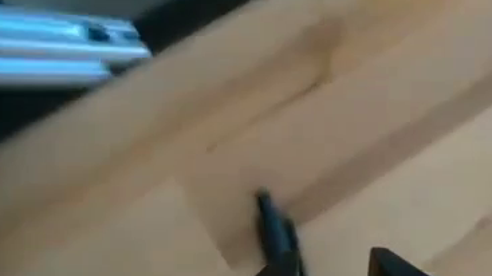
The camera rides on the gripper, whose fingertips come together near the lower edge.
Input: is the dark pen at pixel [282, 240] left of the jaws
[a] No
[b] Yes
Output: b
Input: How far does the TCP still need to travel forward to reach the level of the dark pen at pixel [282, 240]?
[a] 4.5 cm
[b] 9.0 cm
Output: a
